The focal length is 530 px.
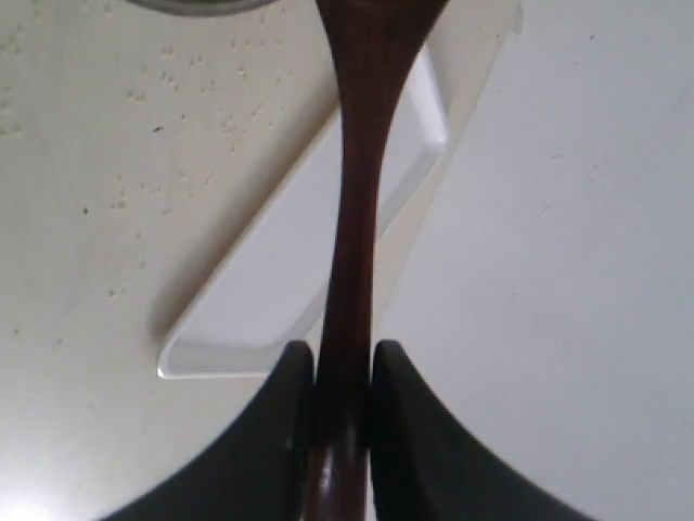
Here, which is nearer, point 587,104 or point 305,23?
point 305,23

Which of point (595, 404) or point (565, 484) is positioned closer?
point (595, 404)

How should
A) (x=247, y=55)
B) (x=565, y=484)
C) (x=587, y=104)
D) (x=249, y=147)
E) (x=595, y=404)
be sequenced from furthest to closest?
1. (x=565, y=484)
2. (x=595, y=404)
3. (x=587, y=104)
4. (x=249, y=147)
5. (x=247, y=55)

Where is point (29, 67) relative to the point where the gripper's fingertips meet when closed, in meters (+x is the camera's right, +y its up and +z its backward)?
(-0.099, 0.086, -0.051)

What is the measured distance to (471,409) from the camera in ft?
2.108

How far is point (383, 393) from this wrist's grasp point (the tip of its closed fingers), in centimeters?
2.7

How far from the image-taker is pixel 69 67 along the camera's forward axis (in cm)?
18.1

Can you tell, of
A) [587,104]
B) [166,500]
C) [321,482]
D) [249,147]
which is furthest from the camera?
[587,104]

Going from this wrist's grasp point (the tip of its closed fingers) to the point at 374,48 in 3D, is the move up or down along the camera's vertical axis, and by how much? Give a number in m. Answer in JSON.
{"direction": "up", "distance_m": 0.069}

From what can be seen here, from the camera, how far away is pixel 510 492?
65mm

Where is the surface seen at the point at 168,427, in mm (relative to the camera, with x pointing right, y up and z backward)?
(-130, -139, -397)

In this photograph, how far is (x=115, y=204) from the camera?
0.232 meters

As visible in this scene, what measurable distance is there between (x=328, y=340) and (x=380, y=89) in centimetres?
5.0

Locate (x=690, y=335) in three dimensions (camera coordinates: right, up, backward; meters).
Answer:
(0.288, -0.082, -0.450)

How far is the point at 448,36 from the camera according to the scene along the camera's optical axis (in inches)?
14.97

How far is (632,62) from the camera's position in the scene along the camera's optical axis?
0.408 m

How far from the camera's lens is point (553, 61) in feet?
1.459

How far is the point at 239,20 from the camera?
22.5 cm

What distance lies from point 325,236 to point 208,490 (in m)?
0.349

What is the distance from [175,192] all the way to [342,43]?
0.170m

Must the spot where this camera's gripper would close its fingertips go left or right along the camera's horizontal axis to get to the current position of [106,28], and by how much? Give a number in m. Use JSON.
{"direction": "left", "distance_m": 0.080}

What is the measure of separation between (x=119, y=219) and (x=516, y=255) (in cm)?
39.9

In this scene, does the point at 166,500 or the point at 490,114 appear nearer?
the point at 166,500

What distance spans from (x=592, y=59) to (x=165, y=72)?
0.349m

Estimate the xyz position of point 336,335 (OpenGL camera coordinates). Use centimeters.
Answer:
(-0.2, -1.9, -10.3)

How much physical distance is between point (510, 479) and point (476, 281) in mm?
519

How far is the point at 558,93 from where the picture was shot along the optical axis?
45.2cm
